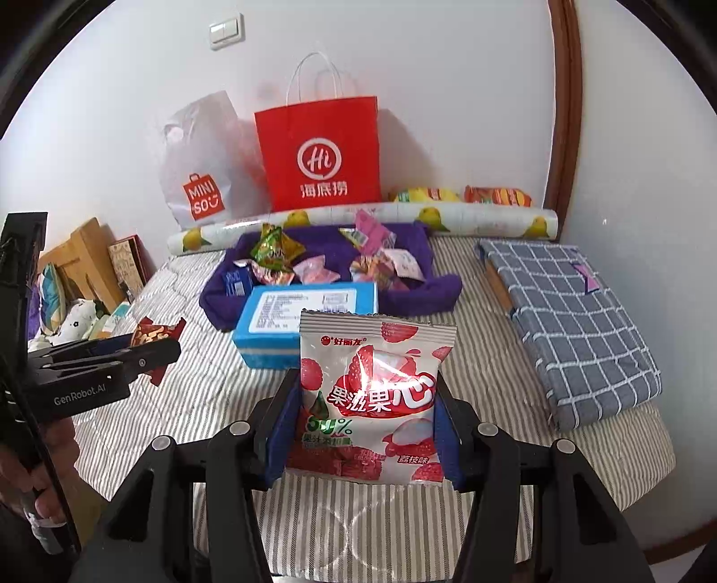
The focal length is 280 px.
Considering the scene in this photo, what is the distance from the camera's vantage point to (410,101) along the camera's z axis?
18.87 inches

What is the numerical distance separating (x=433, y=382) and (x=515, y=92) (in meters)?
0.71

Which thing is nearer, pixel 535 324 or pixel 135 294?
pixel 535 324

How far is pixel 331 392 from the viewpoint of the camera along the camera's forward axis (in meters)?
0.10

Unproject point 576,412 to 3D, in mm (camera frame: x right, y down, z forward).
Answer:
(218, 110, 204)

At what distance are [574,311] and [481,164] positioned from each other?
0.43m

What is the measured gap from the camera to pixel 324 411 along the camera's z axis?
0.325 feet

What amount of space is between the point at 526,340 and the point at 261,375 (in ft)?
1.07

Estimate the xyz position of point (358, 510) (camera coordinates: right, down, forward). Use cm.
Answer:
(-0.5, 17.6, 18.9)

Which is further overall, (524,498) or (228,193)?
(228,193)

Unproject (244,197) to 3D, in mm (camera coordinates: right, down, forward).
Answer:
(-248, -222, 505)

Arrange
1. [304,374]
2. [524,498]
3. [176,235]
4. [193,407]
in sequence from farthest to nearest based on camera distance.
[176,235] > [193,407] > [524,498] > [304,374]

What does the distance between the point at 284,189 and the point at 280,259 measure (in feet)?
0.62

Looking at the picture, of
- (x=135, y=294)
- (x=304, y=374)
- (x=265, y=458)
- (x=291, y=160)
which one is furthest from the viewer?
(x=135, y=294)

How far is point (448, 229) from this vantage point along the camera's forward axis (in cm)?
50.3

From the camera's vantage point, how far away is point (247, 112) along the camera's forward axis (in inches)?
18.90

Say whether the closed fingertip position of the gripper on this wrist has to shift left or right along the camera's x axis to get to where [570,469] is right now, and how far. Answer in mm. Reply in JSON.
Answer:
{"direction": "right", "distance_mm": 55}

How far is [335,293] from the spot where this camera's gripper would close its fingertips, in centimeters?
19.0

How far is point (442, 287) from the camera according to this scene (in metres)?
0.34

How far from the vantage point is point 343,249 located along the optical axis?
48.8 cm

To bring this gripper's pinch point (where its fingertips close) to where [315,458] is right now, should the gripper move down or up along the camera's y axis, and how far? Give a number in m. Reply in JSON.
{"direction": "down", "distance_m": 0.023}

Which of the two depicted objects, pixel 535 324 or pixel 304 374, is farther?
pixel 535 324

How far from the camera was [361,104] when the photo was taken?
395mm

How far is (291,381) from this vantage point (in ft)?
0.33

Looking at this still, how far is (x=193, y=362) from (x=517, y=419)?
1.314 feet

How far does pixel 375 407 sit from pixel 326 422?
2.0cm

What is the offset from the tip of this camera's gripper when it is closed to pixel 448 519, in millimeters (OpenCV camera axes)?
(71, 147, 46)
